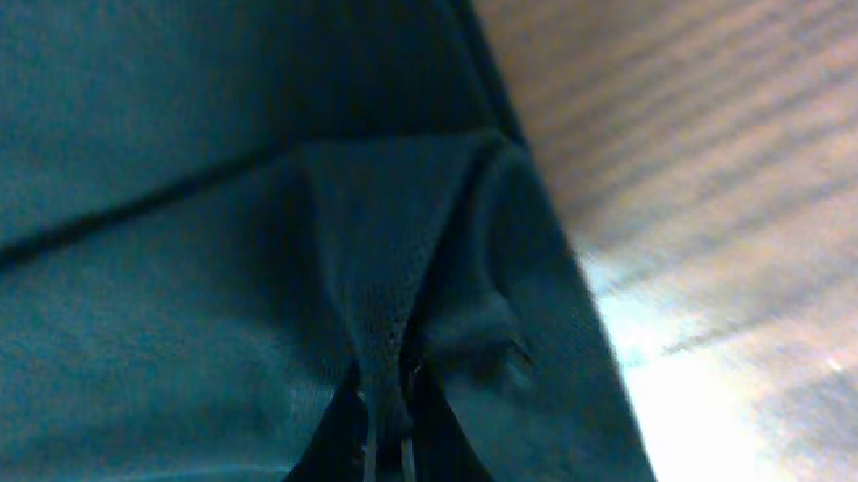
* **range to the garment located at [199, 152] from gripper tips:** 5.9 cm
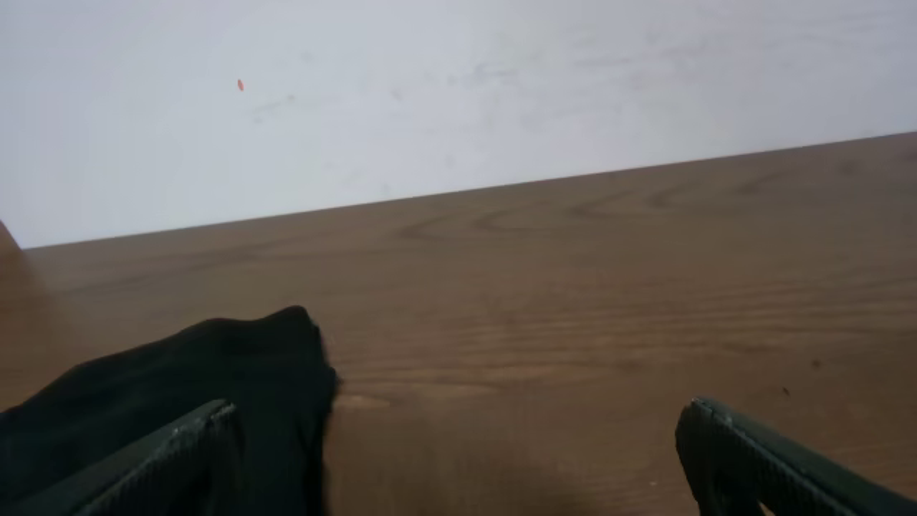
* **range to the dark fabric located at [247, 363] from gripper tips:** 26.4 cm
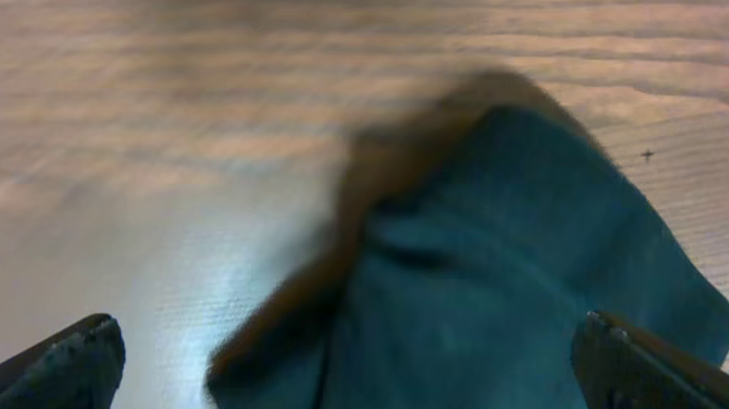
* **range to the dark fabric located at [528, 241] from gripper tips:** 12.4 cm
